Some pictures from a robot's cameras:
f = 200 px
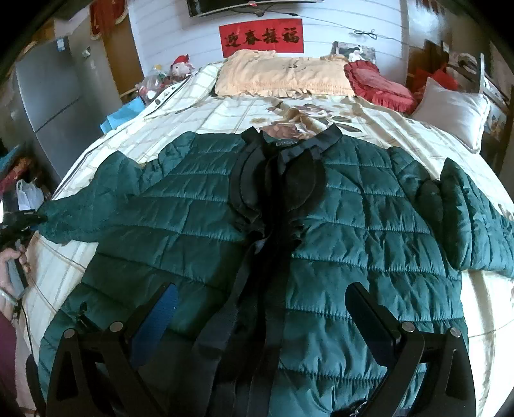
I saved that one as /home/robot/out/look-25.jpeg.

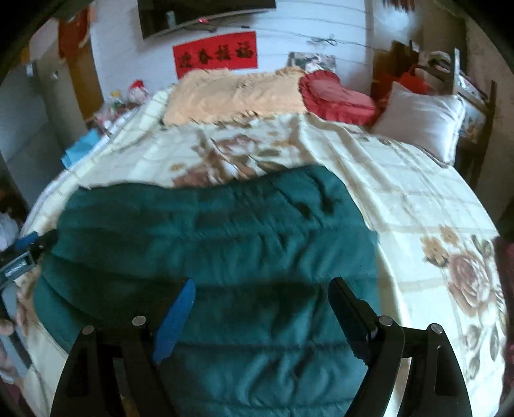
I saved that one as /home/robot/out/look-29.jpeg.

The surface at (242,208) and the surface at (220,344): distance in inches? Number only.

4.3

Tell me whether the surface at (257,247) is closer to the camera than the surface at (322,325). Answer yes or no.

no

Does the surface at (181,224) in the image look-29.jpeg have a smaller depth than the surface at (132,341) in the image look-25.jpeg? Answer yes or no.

no

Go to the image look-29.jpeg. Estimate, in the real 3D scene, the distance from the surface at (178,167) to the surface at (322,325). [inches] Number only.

16.0

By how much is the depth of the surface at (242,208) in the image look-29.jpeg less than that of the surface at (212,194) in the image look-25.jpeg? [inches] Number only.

2.3

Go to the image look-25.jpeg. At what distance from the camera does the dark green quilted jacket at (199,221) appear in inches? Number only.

7.9

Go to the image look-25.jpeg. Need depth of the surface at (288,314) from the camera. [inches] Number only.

5.3

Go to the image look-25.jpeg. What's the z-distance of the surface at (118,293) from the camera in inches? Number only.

6.0

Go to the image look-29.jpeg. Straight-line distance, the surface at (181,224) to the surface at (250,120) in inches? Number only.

26.2

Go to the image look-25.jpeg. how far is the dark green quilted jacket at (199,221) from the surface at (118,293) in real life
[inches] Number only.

4.6

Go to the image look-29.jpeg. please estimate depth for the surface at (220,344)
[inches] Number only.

4.3

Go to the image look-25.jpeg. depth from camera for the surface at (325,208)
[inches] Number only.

7.9

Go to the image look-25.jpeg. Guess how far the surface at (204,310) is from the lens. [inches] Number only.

5.5

